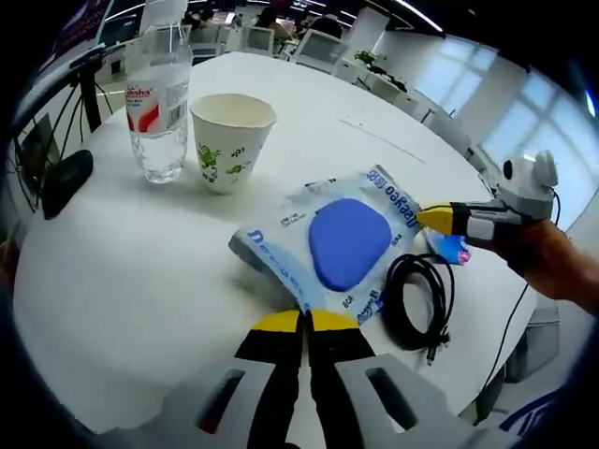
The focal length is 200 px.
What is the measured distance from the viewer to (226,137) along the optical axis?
0.406 feet

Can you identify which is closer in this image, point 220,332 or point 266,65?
point 220,332

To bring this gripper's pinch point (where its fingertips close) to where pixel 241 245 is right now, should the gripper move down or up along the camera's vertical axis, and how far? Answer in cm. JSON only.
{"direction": "up", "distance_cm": 3.6}

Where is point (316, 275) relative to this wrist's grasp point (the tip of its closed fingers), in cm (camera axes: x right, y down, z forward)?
(1.1, -1.1, 2.1)

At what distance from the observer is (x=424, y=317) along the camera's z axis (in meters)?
0.177

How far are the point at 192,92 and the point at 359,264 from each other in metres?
0.425

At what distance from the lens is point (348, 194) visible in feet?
0.690

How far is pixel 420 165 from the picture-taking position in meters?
0.435

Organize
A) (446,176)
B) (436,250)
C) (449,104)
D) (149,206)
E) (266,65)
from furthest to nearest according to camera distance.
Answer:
1. (449,104)
2. (266,65)
3. (446,176)
4. (436,250)
5. (149,206)

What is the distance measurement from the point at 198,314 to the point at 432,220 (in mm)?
239

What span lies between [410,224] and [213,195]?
218mm

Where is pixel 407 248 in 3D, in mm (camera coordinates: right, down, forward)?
(121, 30, 212)

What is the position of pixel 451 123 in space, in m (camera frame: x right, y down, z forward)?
(1.192, -0.818, 1.130)

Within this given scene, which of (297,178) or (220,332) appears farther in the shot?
(297,178)

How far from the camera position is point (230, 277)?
5.53 inches

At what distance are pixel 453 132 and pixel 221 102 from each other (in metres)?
1.759

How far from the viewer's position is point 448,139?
1194 millimetres

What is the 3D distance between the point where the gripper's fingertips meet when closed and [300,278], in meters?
0.015

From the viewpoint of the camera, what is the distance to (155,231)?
5.27 inches

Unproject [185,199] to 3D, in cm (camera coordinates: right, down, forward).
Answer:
(-11.3, -2.2, 16.2)

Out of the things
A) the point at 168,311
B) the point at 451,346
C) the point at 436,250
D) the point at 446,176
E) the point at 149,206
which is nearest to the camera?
the point at 168,311

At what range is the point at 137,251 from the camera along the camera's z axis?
11.8cm

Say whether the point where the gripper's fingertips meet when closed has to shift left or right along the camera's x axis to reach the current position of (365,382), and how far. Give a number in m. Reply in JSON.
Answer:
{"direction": "right", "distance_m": 0.022}

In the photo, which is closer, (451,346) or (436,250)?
(451,346)

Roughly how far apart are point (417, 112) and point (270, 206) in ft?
12.679

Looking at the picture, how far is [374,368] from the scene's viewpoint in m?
0.054

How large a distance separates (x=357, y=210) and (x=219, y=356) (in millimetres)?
179
